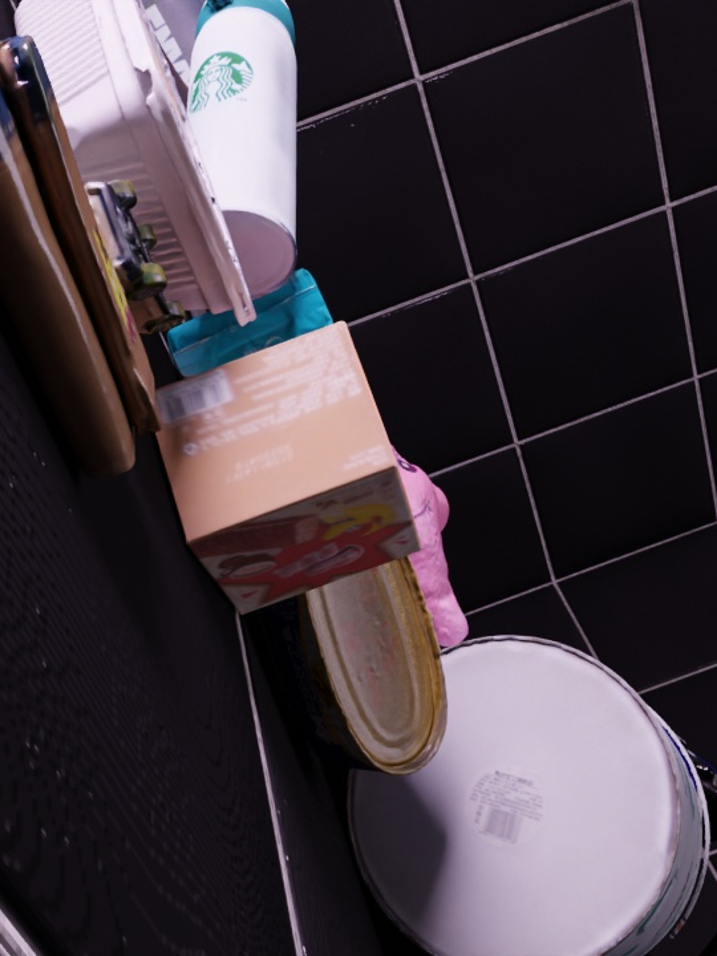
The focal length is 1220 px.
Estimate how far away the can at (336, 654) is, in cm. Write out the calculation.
Endpoints: (330, 582), (401, 775)
Real size ~ 10.6 cm
Size in pixels = sqrt((401 - 330)**2 + (775 - 582)**2) = 206 px
Distance from the camera = focal length * real size / size in pixels = 1220 * 10.6 / 206 = 62.8 cm
